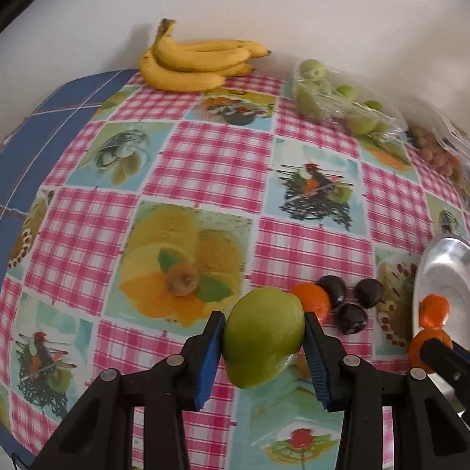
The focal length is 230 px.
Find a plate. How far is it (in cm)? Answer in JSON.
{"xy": [451, 271], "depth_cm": 23.5}
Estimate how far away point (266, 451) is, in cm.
13.6
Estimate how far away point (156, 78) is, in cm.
25.2
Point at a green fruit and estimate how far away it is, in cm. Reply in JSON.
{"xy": [263, 331], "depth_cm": 9.3}
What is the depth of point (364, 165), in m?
0.270
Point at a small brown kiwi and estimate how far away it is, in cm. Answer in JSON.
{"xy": [182, 274], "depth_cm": 16.0}
